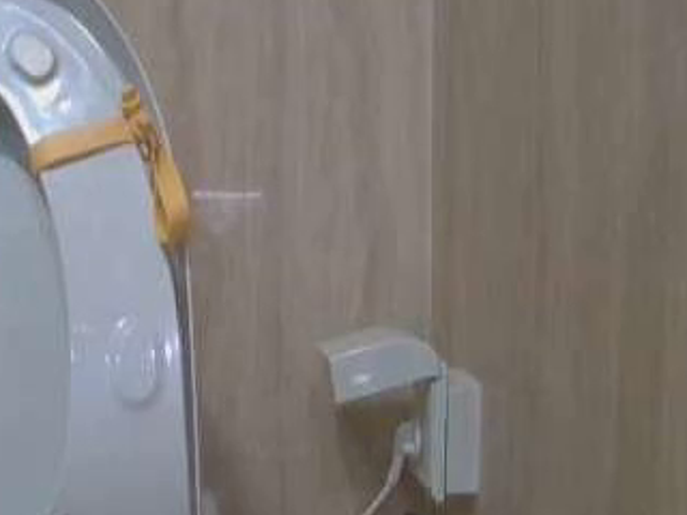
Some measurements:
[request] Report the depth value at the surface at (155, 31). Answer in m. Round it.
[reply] roughly 0.81 metres
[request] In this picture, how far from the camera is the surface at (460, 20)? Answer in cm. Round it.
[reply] roughly 79 centimetres
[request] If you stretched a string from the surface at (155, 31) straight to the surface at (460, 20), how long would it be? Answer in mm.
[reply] roughly 343 millimetres
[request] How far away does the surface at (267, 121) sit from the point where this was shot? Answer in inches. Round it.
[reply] roughly 33 inches
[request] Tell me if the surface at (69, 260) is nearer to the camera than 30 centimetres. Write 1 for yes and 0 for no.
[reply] 0
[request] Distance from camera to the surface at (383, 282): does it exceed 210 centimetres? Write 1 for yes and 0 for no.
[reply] 0
